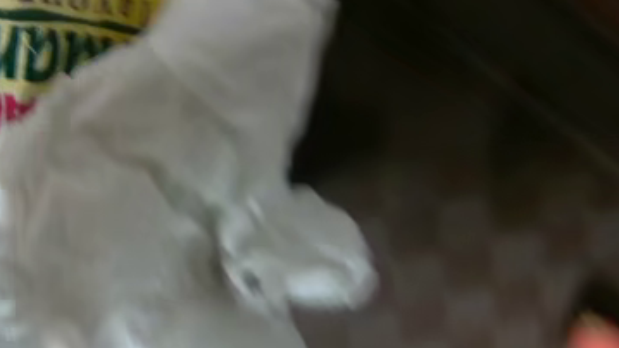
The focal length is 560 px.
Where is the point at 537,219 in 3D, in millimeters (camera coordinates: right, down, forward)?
(54, 11, 142)

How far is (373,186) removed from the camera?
0.427ft

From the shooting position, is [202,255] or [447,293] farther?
[447,293]

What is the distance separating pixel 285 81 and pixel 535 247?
84mm

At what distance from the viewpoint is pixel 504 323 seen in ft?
0.490

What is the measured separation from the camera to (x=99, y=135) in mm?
85

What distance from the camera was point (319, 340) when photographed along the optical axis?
0.457 feet

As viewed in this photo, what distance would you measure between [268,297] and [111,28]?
5.6cm

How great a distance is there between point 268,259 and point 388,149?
0.045 meters

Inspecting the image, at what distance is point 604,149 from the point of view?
0.140 meters

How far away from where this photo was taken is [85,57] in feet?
0.320

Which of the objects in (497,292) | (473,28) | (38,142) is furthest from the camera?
(497,292)

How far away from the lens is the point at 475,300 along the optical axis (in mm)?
145

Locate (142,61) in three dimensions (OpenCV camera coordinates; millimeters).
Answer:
(-26, -17, 85)

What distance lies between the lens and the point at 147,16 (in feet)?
0.332

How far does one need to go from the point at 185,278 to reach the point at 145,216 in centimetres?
1.3

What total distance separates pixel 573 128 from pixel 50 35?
0.113 m

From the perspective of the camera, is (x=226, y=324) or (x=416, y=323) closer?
(x=226, y=324)

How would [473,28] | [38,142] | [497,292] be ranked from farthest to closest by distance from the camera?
1. [497,292]
2. [473,28]
3. [38,142]

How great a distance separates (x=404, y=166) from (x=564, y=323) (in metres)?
0.066

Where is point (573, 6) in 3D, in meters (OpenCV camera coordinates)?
(0.054, -0.035, 0.128)

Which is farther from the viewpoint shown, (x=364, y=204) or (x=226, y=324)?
(x=364, y=204)

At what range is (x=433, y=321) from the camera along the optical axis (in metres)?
0.145
